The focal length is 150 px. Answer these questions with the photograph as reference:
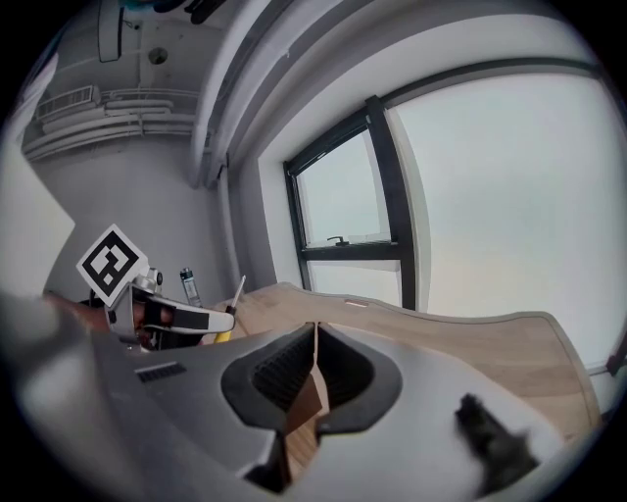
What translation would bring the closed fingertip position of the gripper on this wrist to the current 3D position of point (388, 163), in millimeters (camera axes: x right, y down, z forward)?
(376, -499, 552)

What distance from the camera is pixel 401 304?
0.750m

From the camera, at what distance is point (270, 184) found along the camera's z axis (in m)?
1.203

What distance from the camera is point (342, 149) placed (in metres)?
0.920

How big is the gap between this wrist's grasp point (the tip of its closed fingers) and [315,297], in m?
0.635

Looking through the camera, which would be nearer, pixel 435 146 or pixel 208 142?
pixel 435 146

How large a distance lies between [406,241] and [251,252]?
152.1cm

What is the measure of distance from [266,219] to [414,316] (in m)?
1.154

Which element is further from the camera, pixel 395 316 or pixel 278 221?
pixel 278 221

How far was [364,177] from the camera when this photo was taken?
2.844 ft

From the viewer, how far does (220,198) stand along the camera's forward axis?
1.469 m

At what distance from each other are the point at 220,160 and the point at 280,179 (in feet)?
2.230

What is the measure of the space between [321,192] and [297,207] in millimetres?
285

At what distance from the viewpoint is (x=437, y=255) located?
25.85 inches

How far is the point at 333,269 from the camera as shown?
3.912 feet

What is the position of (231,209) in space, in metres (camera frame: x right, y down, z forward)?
(-1.080, -0.512, 1.696)

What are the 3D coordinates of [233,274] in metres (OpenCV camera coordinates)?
(-0.934, 0.274, 1.525)

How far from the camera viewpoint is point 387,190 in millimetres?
699

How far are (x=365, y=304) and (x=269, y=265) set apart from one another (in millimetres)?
927

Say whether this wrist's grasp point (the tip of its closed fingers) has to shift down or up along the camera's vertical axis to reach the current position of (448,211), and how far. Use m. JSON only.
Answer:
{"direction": "up", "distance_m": 0.243}

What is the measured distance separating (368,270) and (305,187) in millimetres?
887

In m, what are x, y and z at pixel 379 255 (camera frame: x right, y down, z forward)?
(0.371, 0.034, 0.836)

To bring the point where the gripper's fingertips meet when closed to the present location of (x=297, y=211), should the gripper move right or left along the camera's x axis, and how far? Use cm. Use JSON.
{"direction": "left", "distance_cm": 17.0}

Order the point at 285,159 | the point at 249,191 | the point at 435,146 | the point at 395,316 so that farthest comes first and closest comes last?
1. the point at 249,191
2. the point at 285,159
3. the point at 435,146
4. the point at 395,316

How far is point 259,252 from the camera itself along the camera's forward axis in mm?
1405

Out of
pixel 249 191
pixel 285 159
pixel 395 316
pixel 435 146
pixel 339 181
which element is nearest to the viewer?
pixel 395 316

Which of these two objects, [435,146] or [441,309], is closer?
[435,146]
